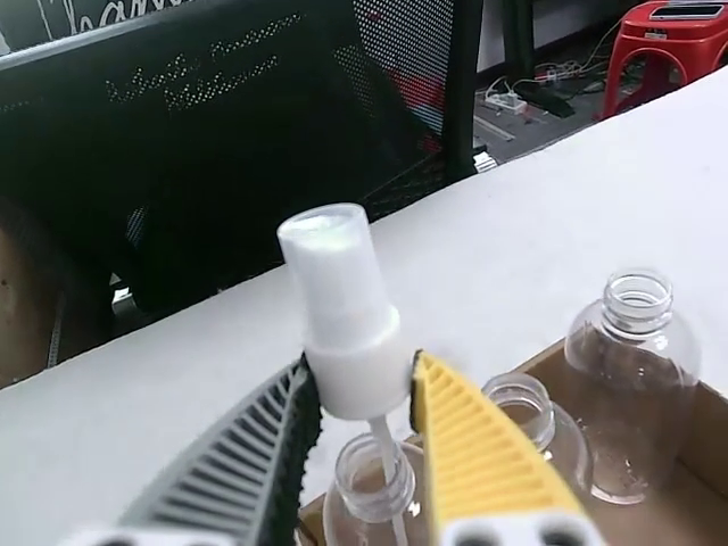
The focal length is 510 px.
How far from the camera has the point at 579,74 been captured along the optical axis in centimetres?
196.2

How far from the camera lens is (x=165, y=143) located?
16.83 inches

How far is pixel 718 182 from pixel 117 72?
0.418 m

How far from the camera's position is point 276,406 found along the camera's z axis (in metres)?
0.106

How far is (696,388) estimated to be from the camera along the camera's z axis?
190 mm

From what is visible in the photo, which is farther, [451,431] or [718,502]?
[718,502]

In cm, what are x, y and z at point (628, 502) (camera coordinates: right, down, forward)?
(11.0, 9.4, 21.4)

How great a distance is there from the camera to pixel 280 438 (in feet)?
0.320

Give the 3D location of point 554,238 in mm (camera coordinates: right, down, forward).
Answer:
(128, -25, 345)

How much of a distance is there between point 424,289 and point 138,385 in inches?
7.62

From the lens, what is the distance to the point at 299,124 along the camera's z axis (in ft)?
1.524

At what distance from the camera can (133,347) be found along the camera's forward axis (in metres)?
0.355

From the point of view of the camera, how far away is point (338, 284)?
0.110 metres

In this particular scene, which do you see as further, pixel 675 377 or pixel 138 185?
pixel 138 185

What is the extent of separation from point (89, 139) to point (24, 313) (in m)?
0.819

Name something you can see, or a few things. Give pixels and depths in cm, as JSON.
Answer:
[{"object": "bottle", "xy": [370, 505], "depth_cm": 14.2}]

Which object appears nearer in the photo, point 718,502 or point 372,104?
point 718,502

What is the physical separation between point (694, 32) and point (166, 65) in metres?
1.302
